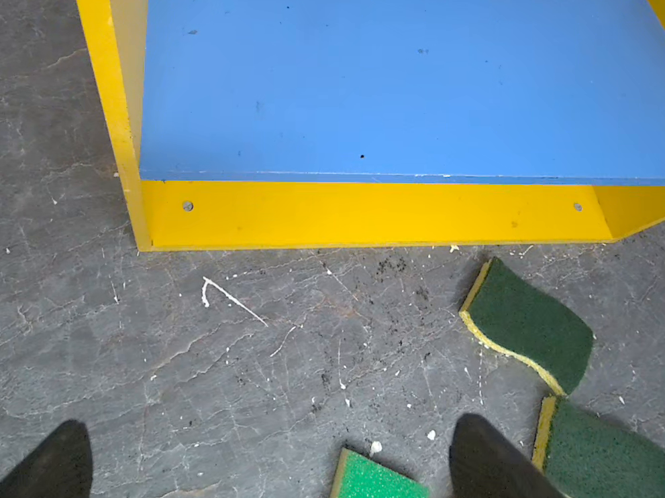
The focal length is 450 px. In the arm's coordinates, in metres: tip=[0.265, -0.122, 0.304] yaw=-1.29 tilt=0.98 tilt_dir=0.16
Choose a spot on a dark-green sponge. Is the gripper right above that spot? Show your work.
Dark-green sponge: pixel (598, 461)
Going straight down, the gripper lands at: (206, 455)
Offset right in the picture ≈ 0.326 m
Offset up in the picture ≈ -0.009 m
Picture right, in the arm's axes = (cos(yaw), sin(yaw)) = (cos(-1.29), sin(-1.29)) = (0.277, -0.961)
Picture up, in the arm's axes = (-sin(yaw), cos(yaw)) = (0.961, 0.277)
Move = offset right × picture right + offset up × picture up = 0.326 × (0.277, -0.961) + (-0.009) × (0.961, 0.277) = (0.082, -0.316) m
Target = tip + move = (0.265, -0.122) + (0.082, -0.316) = (0.347, -0.438) m
Distance to move = √(0.082² + (-0.316)²) = 0.326 m
Lined up (within 0.02 m)? 0.326 ≥ 0.02, so no
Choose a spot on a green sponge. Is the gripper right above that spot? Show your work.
Green sponge: pixel (513, 316)
Going straight down, the gripper lands at: (206, 455)
Offset right in the picture ≈ 0.275 m
Offset up in the picture ≈ 0.102 m
Picture right, in the arm's axes = (cos(yaw), sin(yaw)) = (cos(-1.29), sin(-1.29)) = (0.277, -0.961)
Picture up, in the arm's axes = (-sin(yaw), cos(yaw)) = (0.961, 0.277)
Move = offset right × picture right + offset up × picture up = 0.275 × (0.277, -0.961) + 0.102 × (0.961, 0.277) = (0.174, -0.236) m
Target = tip + move = (0.265, -0.122) + (0.174, -0.236) = (0.439, -0.358) m
Distance to move = √(0.174² + (-0.236)²) = 0.293 m
Lined up (within 0.02 m)? 0.293 ≥ 0.02, so no
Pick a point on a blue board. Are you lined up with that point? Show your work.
Blue board: pixel (325, 70)
Going straight down, the gripper lands at: (206, 455)
Offset right in the picture ≈ 0.070 m
Offset up in the picture ≈ 0.238 m
Picture right, in the arm's axes = (cos(yaw), sin(yaw)) = (cos(-1.29), sin(-1.29)) = (0.277, -0.961)
Picture up, in the arm's axes = (-sin(yaw), cos(yaw)) = (0.961, 0.277)
Move = offset right × picture right + offset up × picture up = 0.070 × (0.277, -0.961) + 0.238 × (0.961, 0.277) = (0.248, -0.001) m
Target = tip + move = (0.265, -0.122) + (0.248, -0.001) = (0.513, -0.123) m
Distance to move = √(0.248² + (-0.001)²) = 0.248 m
Lined up (within 0.02 m)? 0.248 ≥ 0.02, so no
